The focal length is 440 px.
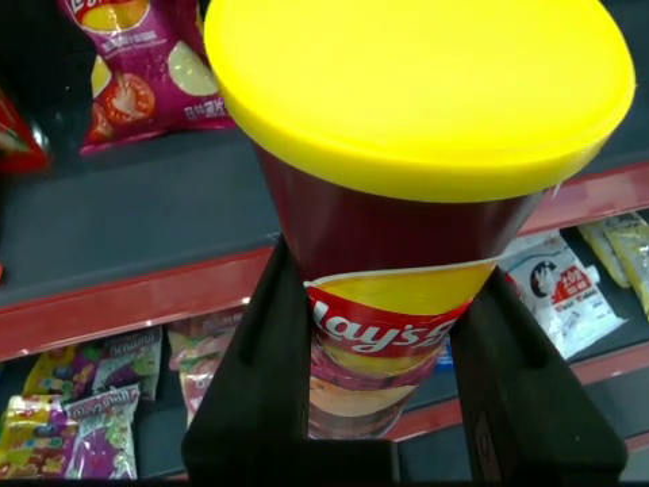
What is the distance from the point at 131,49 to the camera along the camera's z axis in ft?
1.311

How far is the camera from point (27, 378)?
76.3cm

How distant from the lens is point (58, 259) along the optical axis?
0.343 m

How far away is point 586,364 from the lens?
67.1 cm

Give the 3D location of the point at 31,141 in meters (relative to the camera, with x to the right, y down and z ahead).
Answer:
(-0.283, -0.099, 0.443)

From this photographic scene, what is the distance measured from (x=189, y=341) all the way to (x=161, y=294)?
0.450 metres

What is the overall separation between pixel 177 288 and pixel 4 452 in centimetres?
59.4

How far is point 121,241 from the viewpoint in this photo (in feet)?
1.147

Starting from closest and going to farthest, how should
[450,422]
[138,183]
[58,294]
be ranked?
[58,294] < [138,183] < [450,422]

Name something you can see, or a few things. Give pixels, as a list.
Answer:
- held can (418, 94)

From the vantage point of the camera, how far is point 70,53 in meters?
0.486

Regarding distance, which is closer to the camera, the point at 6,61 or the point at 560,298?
the point at 6,61

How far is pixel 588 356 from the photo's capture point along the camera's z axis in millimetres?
668

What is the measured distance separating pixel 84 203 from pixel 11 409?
1.742 ft

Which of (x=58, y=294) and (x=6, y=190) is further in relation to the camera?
(x=6, y=190)

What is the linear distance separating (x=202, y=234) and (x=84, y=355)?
576 mm

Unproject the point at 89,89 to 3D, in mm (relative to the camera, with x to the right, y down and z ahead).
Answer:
(-258, -169, 503)

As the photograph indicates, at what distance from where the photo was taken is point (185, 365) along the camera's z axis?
69.2cm
